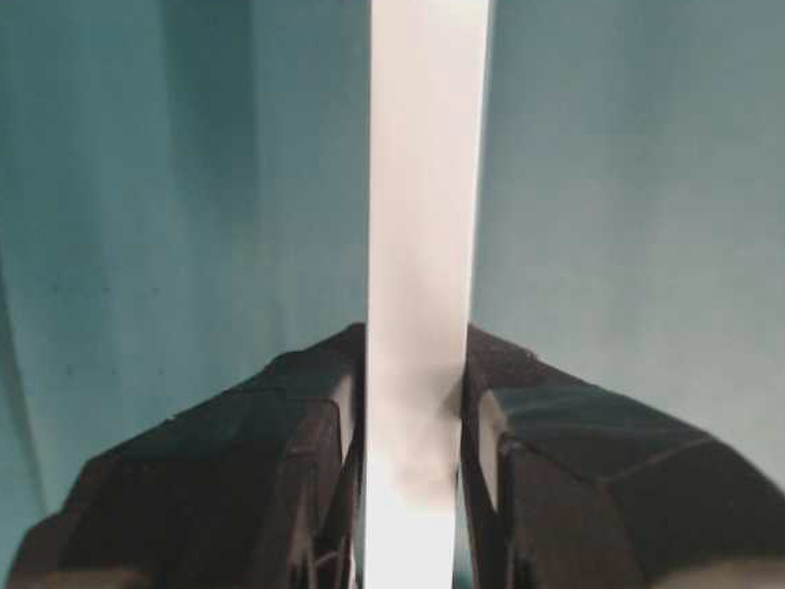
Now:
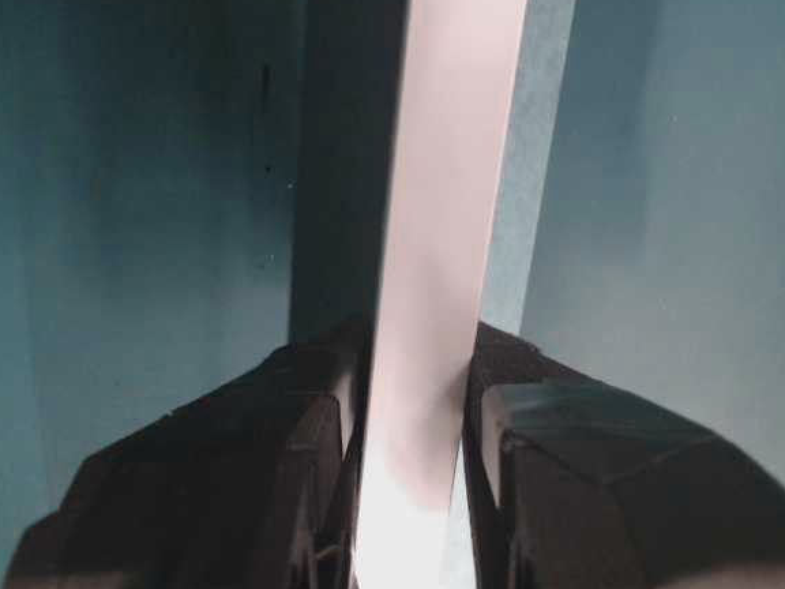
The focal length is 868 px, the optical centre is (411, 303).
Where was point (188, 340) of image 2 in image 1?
[309, 146]
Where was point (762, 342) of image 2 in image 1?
[621, 129]
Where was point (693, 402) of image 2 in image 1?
[587, 168]
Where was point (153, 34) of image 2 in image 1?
out of view
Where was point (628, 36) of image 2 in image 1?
out of view
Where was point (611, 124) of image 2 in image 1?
[524, 10]
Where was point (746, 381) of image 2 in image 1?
[615, 153]
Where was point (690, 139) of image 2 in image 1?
[567, 16]
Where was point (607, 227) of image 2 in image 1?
[528, 67]
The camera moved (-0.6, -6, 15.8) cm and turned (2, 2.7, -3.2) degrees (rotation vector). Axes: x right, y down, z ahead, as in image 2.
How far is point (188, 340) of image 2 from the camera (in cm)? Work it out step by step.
Same point in image 1: (309, 146)
Lens distortion: small
With the camera's turn undone = (309, 146) rotated by (-2, -2.7, 3.2) degrees = (276, 170)
Shift in y = 170 - 340 = -170 px
Pixels from centre = 170 - 303 = -133 px
Depth = (focal length × move down - pixels from centre × move ahead) / shift = (868 × (-6) - (-133) × 15.8) / (-170) = (-5208 - (-2101.4)) / (-170) = -3106.6 / (-170) = 18.3 cm
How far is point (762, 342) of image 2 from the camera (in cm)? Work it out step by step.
Same point in image 1: (621, 129)
Lens distortion: small
With the camera's turn undone = (621, 129) rotated by (-2, -2.7, 3.2) degrees = (585, 173)
Shift in x = 585 - 762 = -177 px
Pixels from centre = 585 - 411 = 174 px
Depth = (focal length × move right - pixels from centre × move ahead) / shift = (868 × (-0.6) - 174 × 15.8) / (-177) = (-520.8 - 2749.2) / (-177) = -3270 / (-177) = 18.5 cm
